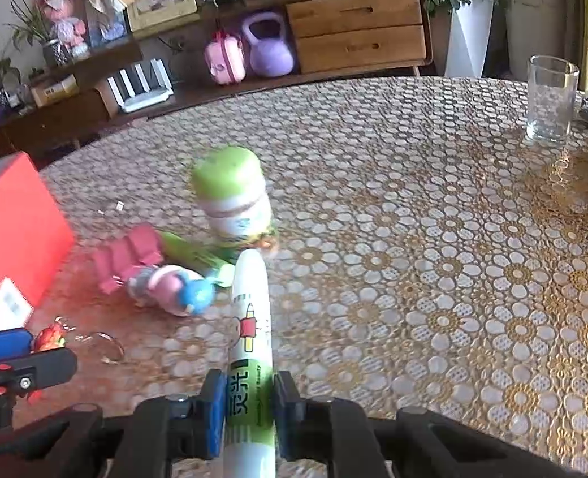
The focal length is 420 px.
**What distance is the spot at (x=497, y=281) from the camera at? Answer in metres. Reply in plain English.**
Measured from the camera, the spot at (x=497, y=281) is 0.23m away.

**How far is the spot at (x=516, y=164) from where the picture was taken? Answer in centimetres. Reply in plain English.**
The spot at (x=516, y=164) sits 32cm from the camera.

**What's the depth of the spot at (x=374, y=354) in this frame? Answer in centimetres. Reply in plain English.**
Along the camera's viewing axis, the spot at (x=374, y=354) is 21cm out.

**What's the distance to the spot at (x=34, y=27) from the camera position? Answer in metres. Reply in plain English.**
The depth of the spot at (x=34, y=27) is 1.46m.

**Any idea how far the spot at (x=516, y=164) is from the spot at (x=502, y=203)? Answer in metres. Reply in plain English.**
The direct distance between the spot at (x=516, y=164) and the spot at (x=502, y=203) works out to 0.06m.

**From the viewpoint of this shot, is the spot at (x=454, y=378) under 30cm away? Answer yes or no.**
Yes.

